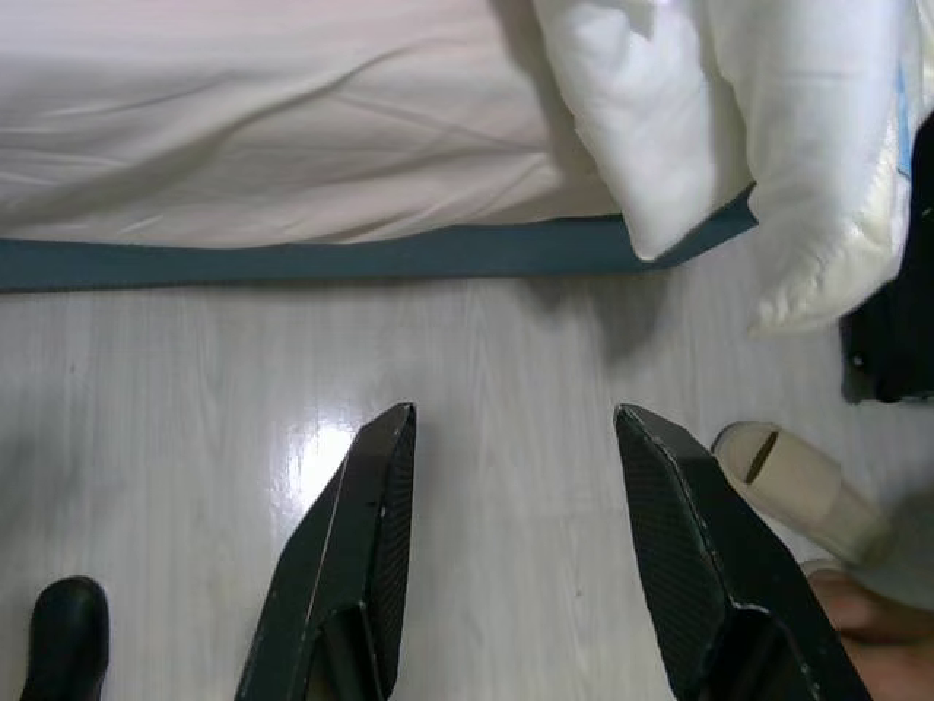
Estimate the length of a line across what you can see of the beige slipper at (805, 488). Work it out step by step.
Real span ≈ 10.9 cm
Edges: (784, 523), (825, 456)
Span in the image = √((825 − 784)² + (523 − 456)²) = 79 px
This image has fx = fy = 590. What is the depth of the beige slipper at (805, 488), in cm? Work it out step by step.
Depth = focal length × real span / span in the image = 590 × 10.9 / 79 = 81.4 cm
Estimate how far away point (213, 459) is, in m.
0.672
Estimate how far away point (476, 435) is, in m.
0.742
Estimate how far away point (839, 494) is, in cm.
80.9
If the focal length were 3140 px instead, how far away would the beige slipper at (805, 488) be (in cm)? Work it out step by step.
Depth = focal length × real span / span in the image = 3140 × 10.9 / 79 = 433.2 cm
